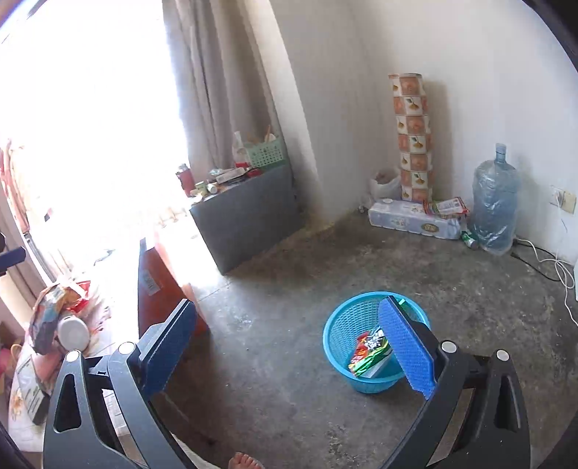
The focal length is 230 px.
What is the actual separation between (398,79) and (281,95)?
0.628 meters

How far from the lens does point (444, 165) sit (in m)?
1.015

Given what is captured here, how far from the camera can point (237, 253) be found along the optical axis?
1.168m

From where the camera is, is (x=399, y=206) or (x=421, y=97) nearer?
(x=421, y=97)

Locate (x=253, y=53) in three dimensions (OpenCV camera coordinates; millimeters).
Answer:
(-208, -1074, 1005)

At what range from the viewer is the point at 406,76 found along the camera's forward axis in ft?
2.504

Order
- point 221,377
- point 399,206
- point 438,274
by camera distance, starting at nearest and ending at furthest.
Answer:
point 221,377 < point 438,274 < point 399,206

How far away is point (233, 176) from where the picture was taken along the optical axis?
111.7cm

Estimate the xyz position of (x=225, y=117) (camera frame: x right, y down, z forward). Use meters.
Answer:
(-0.367, -0.684, 1.149)

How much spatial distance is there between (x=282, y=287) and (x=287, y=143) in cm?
82.8

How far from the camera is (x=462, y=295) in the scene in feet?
2.106

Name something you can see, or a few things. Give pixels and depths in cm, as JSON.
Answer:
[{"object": "concrete floor", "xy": [288, 282], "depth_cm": 98.8}]

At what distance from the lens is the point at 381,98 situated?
1160 mm

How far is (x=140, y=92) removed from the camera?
4.488 ft

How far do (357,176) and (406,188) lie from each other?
0.314 metres

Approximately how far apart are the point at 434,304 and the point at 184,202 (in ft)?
4.181

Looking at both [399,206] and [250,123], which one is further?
[250,123]

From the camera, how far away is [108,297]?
1.169 ft
